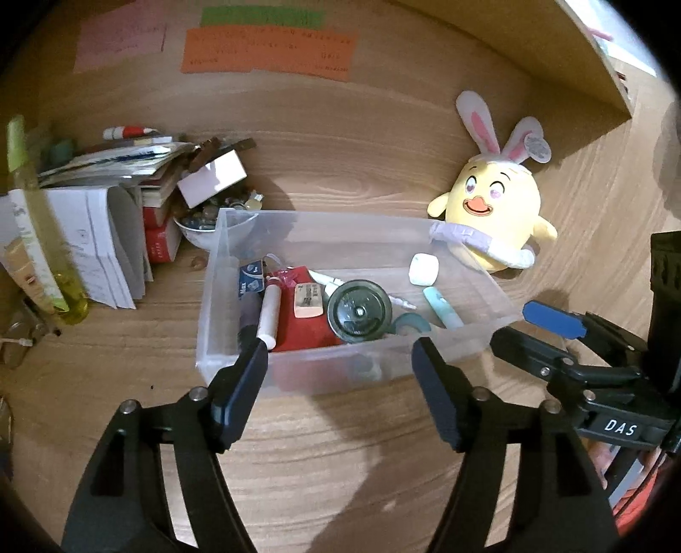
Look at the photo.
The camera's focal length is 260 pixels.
Pick the farther one: pixel (538, 120) or the small bowl at pixel (200, 235).
Pixel (538, 120).
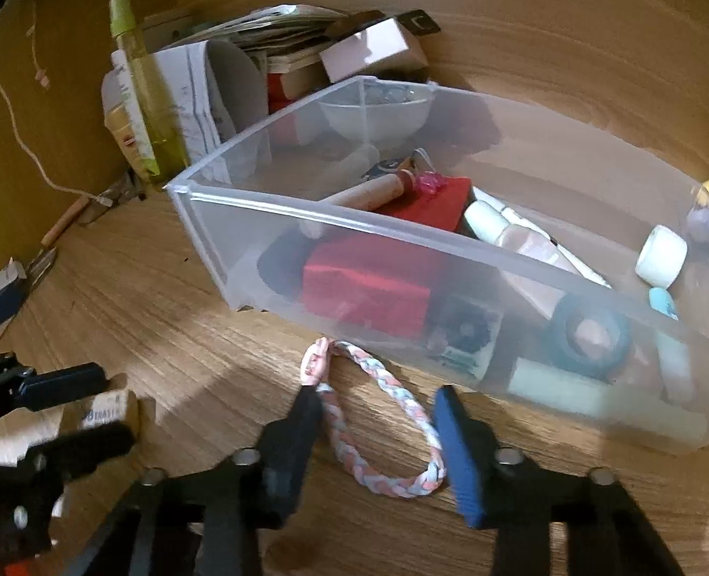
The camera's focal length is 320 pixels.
Pick the farther one: pixel (183, 315) or pixel (304, 569).
Pixel (183, 315).
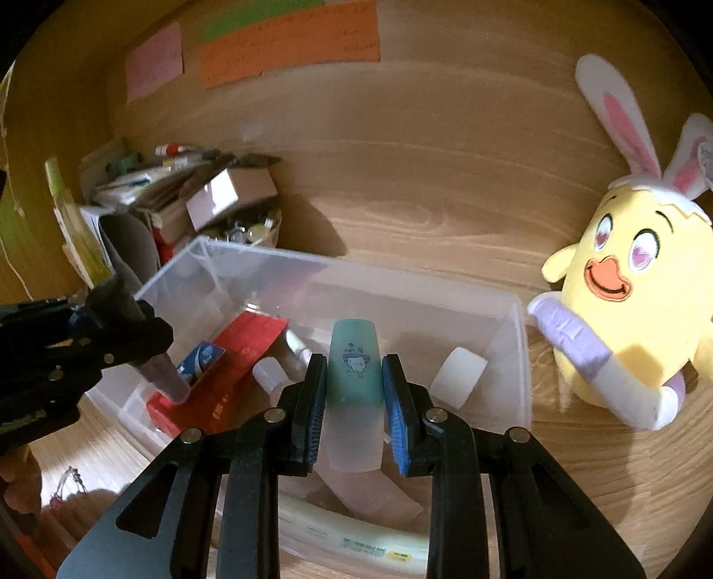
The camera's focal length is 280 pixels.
Pick the farther one: the white jar at pixel (459, 377) or the bottle at pixel (164, 379).
The white jar.
